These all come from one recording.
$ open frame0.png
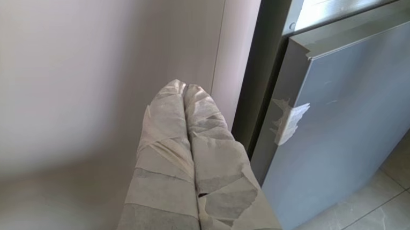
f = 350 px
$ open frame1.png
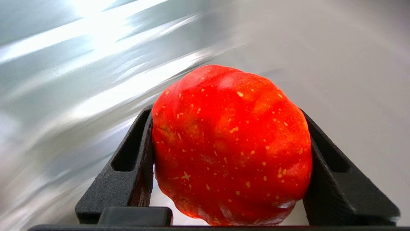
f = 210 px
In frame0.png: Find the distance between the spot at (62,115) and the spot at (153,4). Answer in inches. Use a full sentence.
The straight-line distance between the spot at (62,115) and the spot at (153,4) is 7.1 inches.
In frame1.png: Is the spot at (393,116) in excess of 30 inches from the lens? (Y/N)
N
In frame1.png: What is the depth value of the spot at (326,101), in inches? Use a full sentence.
The distance between the lens and the spot at (326,101) is 18.8 inches.
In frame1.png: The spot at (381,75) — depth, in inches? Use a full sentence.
Along the camera's viewing axis, the spot at (381,75) is 20.0 inches out.
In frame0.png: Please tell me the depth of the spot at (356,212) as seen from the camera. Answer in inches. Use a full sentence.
The camera's distance to the spot at (356,212) comes out to 50.4 inches.
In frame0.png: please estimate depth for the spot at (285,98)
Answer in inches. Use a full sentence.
Relative to the camera, the spot at (285,98) sits at a depth of 23.7 inches.
